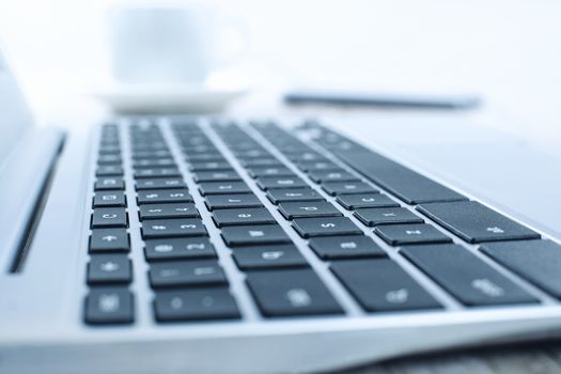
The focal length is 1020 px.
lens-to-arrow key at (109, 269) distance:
0.217 meters.
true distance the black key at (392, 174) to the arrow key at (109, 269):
0.119 meters.
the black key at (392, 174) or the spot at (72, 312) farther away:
The black key at (392, 174).
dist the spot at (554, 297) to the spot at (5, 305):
0.113 meters.
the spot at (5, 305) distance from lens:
0.207 meters.
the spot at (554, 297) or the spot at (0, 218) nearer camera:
The spot at (554, 297).
